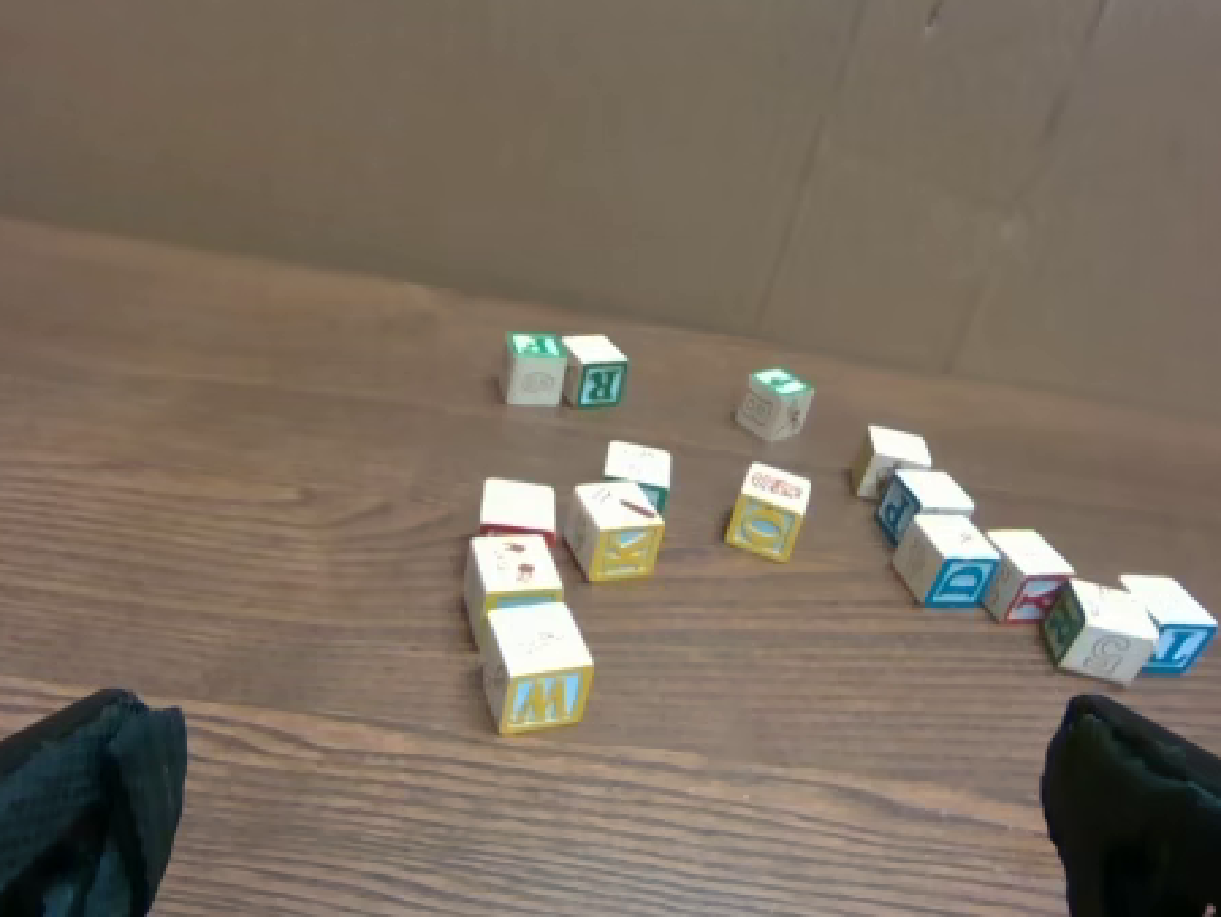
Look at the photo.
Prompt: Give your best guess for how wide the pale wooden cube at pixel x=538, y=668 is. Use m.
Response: 0.038 m

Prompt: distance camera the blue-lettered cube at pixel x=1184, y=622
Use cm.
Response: 37.3 cm

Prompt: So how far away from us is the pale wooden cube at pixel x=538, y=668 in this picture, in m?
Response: 0.289 m

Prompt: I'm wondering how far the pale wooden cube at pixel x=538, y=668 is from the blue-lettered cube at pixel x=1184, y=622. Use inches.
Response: 11.2 in

